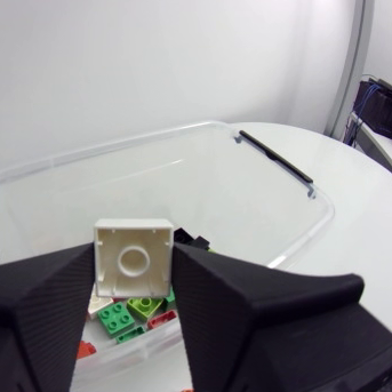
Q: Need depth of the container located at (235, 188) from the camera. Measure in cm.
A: 32.4 cm.
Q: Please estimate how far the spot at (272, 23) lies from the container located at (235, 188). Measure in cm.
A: 64.2 cm.
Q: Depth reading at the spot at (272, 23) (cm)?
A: 65.2 cm.
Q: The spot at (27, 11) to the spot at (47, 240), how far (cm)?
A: 36.1 cm.
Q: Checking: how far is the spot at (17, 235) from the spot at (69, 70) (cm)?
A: 32.7 cm.
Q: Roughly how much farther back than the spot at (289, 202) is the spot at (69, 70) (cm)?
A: 11.9 cm.
